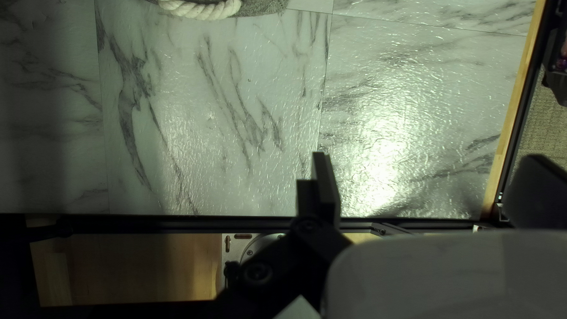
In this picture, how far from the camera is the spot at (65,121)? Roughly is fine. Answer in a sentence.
It's roughly 17 inches from the lens.
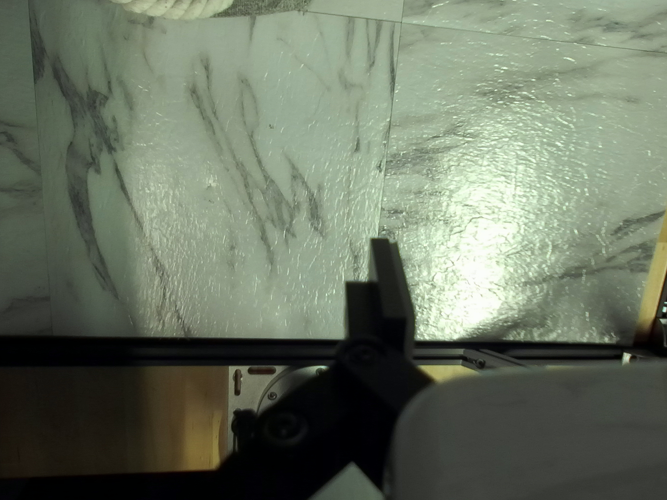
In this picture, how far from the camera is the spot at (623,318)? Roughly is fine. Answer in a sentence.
It's roughly 22 inches from the lens.
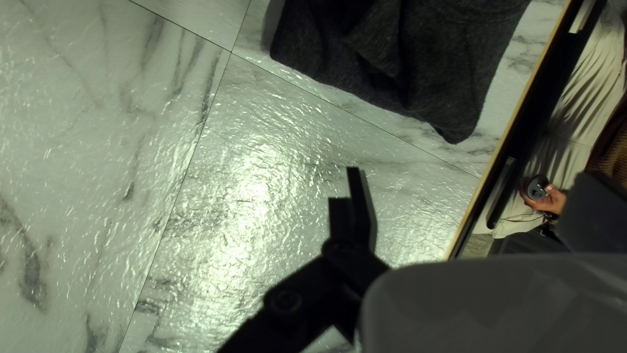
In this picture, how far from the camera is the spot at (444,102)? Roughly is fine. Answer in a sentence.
It's roughly 10 inches from the lens.
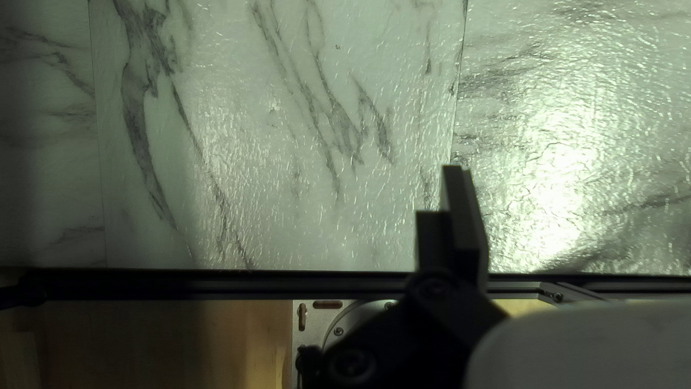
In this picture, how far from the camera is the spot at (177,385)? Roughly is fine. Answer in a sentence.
It's roughly 22 inches from the lens.
